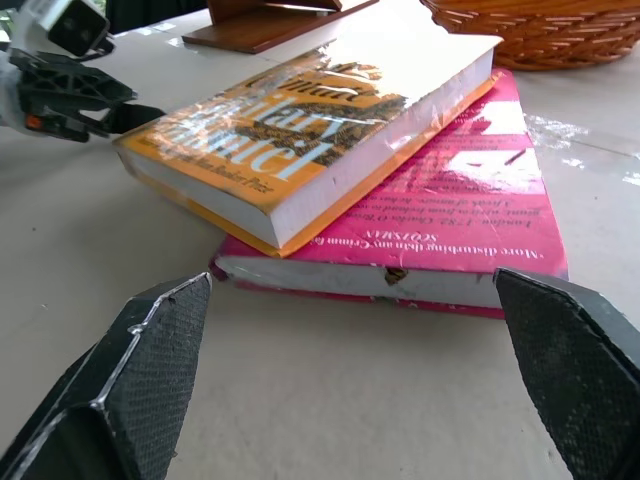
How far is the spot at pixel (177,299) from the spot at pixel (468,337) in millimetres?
About 119 mm
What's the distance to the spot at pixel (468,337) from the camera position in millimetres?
About 155 mm
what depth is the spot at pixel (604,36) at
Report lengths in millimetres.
About 321 mm
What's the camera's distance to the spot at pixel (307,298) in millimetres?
About 184 mm
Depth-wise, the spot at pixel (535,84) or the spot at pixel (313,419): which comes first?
The spot at pixel (313,419)
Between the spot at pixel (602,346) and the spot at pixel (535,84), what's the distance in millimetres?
About 326 mm
